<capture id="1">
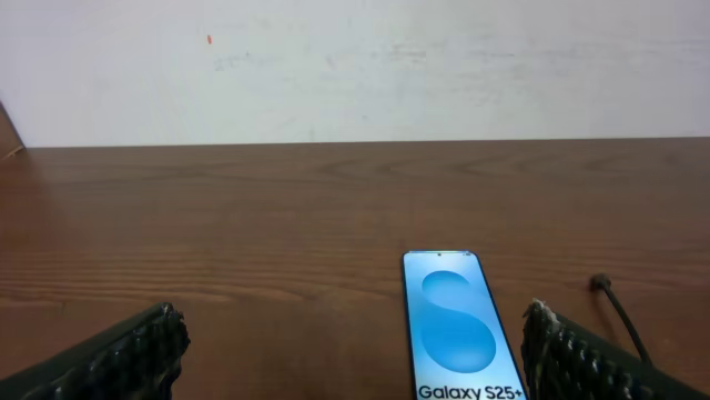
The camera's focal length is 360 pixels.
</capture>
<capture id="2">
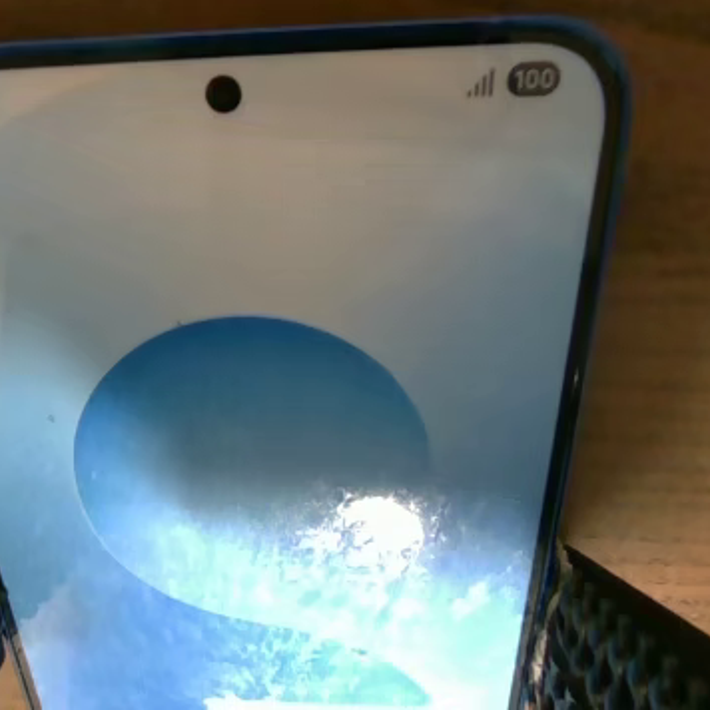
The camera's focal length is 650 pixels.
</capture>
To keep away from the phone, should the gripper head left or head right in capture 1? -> Left
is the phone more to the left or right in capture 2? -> Left
